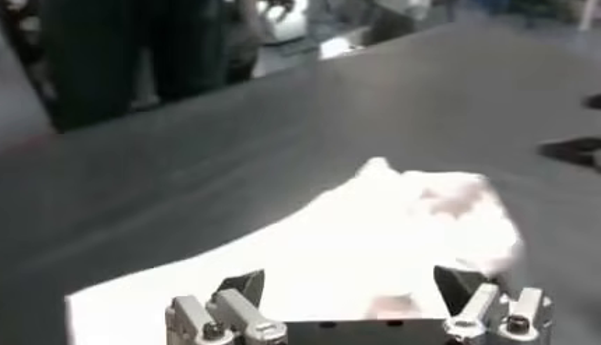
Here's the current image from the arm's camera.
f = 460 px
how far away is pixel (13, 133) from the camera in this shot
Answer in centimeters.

219.4

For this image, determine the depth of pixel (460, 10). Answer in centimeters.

350.3

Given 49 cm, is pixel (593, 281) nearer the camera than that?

yes

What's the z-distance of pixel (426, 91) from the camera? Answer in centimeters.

60.5

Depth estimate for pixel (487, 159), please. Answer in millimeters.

474

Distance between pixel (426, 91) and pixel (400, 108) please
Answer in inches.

2.5

